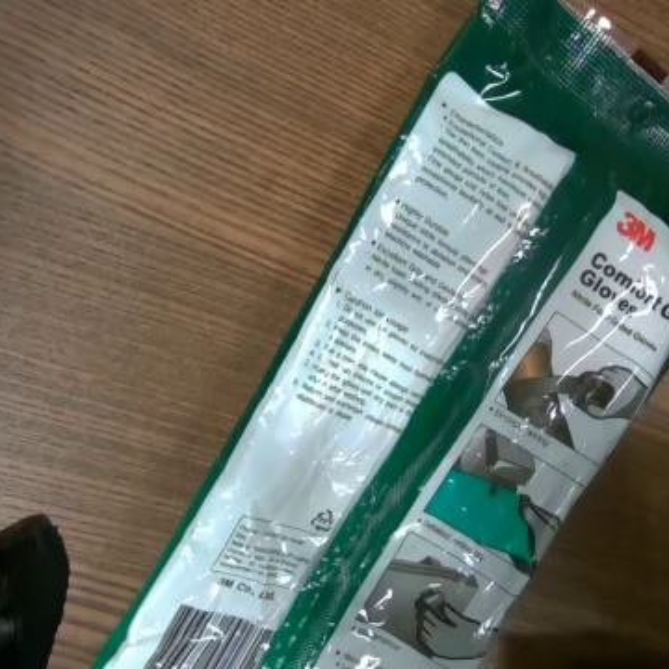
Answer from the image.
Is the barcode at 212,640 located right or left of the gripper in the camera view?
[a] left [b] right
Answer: [a]
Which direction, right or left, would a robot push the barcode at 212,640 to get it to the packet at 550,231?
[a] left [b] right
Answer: [b]
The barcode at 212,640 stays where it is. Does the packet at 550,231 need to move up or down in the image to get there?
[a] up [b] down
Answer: [b]
